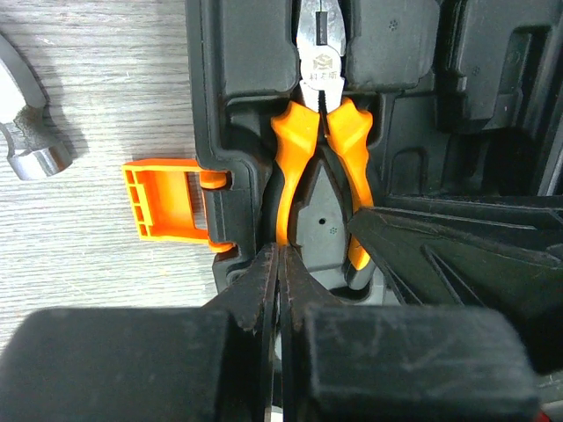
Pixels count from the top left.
To grasp the pliers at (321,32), the jaws have to slide right.
In the photo, the black case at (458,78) is found to the right of the gripper.
The lateral offset of the hammer from the gripper fingertips is 3.5 inches left.
